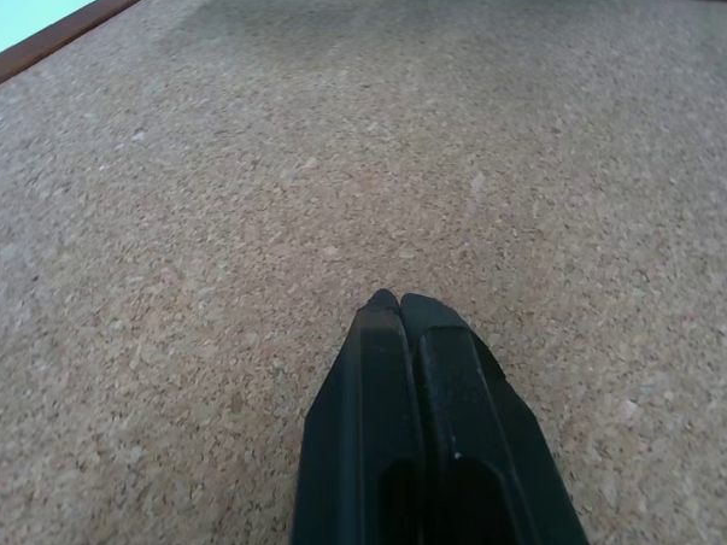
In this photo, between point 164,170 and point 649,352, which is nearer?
point 649,352

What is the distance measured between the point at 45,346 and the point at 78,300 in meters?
0.013

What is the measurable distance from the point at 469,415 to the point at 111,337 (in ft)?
0.281

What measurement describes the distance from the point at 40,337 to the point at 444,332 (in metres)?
0.094

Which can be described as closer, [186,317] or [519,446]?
[519,446]

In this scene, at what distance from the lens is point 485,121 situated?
0.495ft

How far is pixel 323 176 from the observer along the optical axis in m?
0.139

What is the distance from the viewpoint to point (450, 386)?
0.066 m

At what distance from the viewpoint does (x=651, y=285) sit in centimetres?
10.9

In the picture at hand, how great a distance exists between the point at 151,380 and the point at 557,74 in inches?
6.33

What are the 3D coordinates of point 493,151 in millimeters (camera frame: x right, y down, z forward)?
(39, -36, 142)

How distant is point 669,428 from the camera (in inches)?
3.51

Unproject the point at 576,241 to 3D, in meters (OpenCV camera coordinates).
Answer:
(0.053, -0.008, 0.118)

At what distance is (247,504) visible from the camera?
3.34 inches

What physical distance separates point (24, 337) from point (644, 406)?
0.136m

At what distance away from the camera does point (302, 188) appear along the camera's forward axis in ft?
0.446

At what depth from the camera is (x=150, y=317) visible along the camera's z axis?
111 millimetres

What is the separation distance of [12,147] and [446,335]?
16.3 cm

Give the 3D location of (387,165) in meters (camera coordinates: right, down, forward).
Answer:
(0.007, -0.031, 0.140)

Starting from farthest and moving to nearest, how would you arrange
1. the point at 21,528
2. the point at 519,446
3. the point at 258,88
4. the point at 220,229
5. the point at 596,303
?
the point at 258,88
the point at 220,229
the point at 596,303
the point at 21,528
the point at 519,446

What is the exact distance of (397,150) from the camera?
0.144m

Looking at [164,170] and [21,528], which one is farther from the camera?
[164,170]

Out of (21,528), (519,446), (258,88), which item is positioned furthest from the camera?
(258,88)
